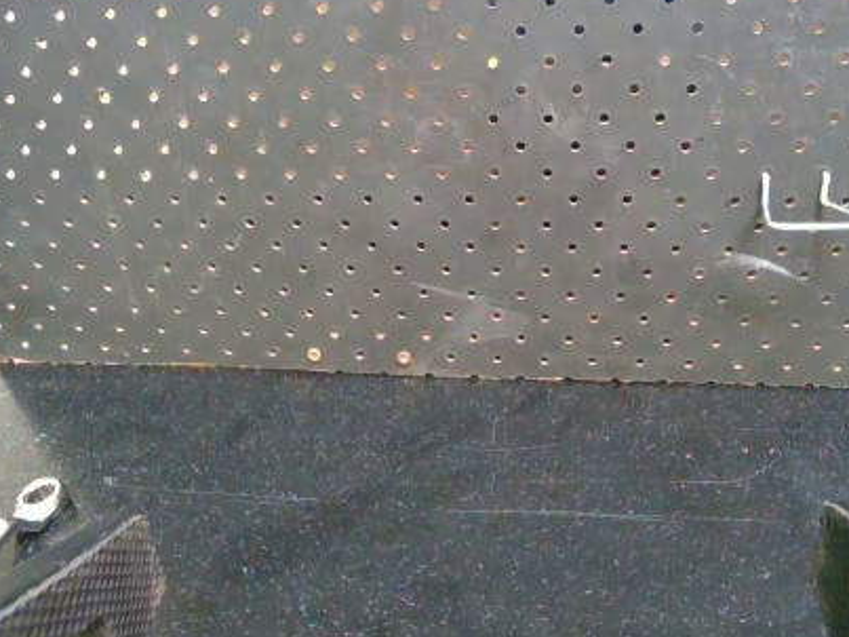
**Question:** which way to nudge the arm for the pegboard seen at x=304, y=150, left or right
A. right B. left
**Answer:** B.

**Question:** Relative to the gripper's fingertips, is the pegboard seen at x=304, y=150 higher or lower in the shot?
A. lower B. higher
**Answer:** B.

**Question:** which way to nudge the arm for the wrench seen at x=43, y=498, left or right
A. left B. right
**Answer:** A.

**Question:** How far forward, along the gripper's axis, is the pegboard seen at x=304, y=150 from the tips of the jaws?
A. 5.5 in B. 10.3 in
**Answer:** B.

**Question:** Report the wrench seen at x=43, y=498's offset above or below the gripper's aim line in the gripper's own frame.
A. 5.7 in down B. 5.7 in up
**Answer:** A.

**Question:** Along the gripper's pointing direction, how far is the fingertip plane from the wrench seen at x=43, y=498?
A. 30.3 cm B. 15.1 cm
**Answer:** B.

